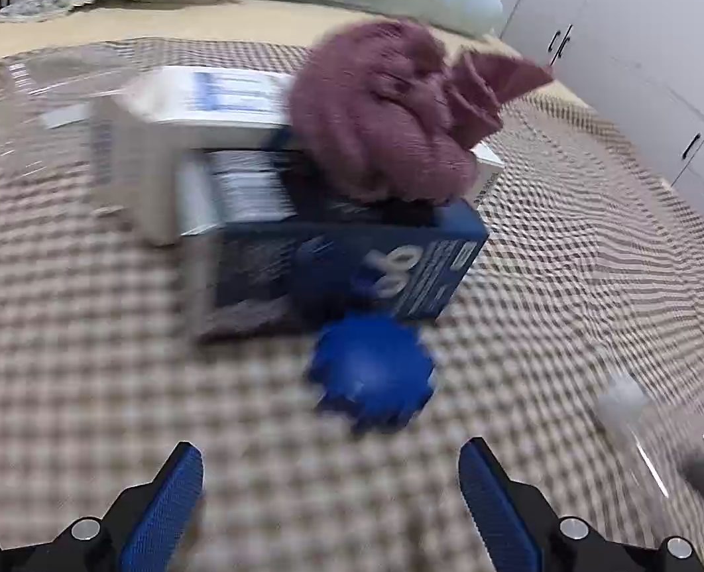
Query: Measure how far the dark blue box seen at 333,266 and the purple cloth seen at 380,108 are from each other.
Result: Close to 60 mm.
Query: Estimate depth: the purple cloth seen at 380,108.
Result: The purple cloth seen at 380,108 sits about 124 mm away.
Query: Could you estimate how far the white box seen at 175,128 is from the camera?
Result: About 139 mm from the camera.
Query: Tell me the distance from the viewpoint to the crumpled blue ball seen at 370,376.
Result: Estimated at 150 mm.
Query: How much further away from here is the point at 566,352 than the point at 374,124?
Result: Roughly 107 mm.
Query: Between the point at 288,252 and the point at 429,418, which is nearer the lens?
Result: The point at 288,252 sits closer.
